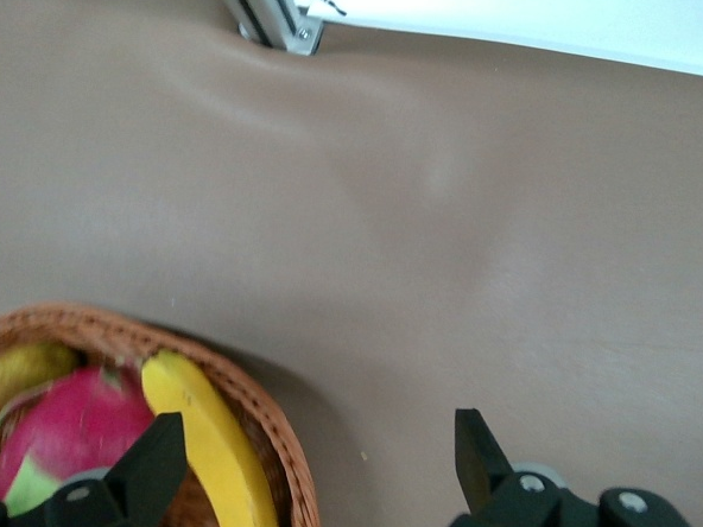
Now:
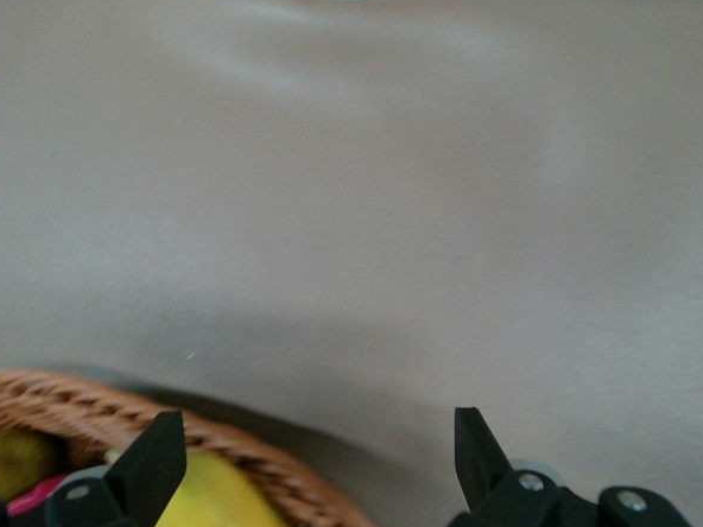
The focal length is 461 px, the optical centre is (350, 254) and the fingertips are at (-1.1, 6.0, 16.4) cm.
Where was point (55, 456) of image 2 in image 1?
[80, 362]
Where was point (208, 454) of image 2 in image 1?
[180, 356]
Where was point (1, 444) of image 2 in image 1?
[48, 350]
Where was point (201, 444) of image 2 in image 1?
[175, 351]
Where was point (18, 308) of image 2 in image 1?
[49, 262]
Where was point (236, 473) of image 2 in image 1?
[196, 367]
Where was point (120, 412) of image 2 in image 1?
[126, 332]
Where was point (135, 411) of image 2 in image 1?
[135, 332]
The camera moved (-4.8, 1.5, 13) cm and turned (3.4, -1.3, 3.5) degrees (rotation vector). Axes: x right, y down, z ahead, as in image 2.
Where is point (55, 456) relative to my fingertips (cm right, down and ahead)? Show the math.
In image 1: (80, 362)
Lens distortion: small
With the camera's turn undone = (80, 362) rotated by (-3.4, 1.3, -3.5) degrees = (97, 406)
Parallax in y = 406 - 456 = -50 px
Pixels from centre = 406 - 254 = 152 px
Depth = (focal length * move down - pixels from centre * move ahead) / parallax = (461 * 1.5 - 152 * 13) / (-50) = (691.5 - 1976) / (-50) = -1284.5 / (-50) = 25.7 cm
Right of the camera: about -16.7 cm
Down from the camera: about 11.4 cm
From the fingertips = (right, down, depth) - fingertips = (-16.7, 11.4, 25.7) - (-1.1, 6.0, 16.4) = (-15.6, 5.4, 9.3) cm
Would closing now pinch that exact spot? no
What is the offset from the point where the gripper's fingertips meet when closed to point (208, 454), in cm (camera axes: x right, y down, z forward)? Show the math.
In image 1: (180, 356)
Lens distortion: small
With the camera's turn undone = (180, 356) rotated by (-3.4, 1.3, -3.5) degrees = (197, 394)
Parallax in y = 394 - 454 = -60 px
Pixels from centre = 394 - 254 = 140 px
Depth = (focal length * move down - pixels from centre * move ahead) / parallax = (461 * 1.5 - 140 * 13) / (-60) = (691.5 - 1820) / (-60) = -1128.5 / (-60) = 18.8 cm
Right of the camera = (x - centre x) * depth / focal length = (208 - 350) * 18.8 / 461 = -5.8 cm
Down from the camera = (y - centre y) * depth / focal length = (454 - 254) * 18.8 / 461 = 8.2 cm
From the fingertips = (right, down, depth) - fingertips = (-5.8, 8.2, 18.8) - (-1.1, 6.0, 16.4) = (-4.7, 2.2, 2.4) cm
Would closing now pinch that exact spot? no
